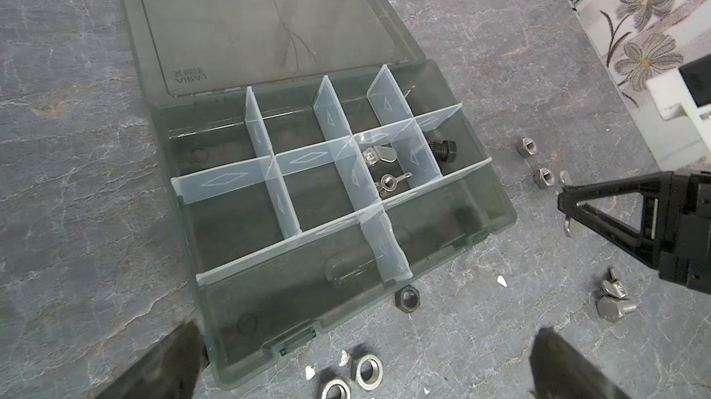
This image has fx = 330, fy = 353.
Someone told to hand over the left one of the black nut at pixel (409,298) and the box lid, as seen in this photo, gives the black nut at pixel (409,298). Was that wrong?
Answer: yes
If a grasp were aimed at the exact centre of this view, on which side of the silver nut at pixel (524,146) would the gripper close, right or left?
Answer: left
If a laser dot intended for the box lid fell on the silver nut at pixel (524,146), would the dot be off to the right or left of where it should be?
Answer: right
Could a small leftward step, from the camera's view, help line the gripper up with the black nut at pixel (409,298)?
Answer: no
